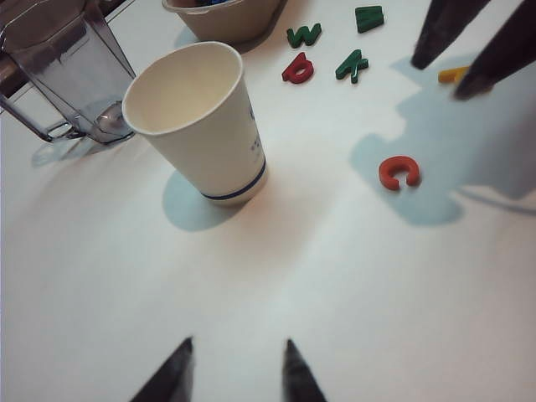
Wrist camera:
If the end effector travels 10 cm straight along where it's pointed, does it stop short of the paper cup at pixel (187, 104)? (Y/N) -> Y
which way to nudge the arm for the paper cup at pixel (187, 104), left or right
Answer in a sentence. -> I'd say left.
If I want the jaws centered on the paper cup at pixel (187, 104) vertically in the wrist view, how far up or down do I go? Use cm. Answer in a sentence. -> Nudge it 1.3 cm up.
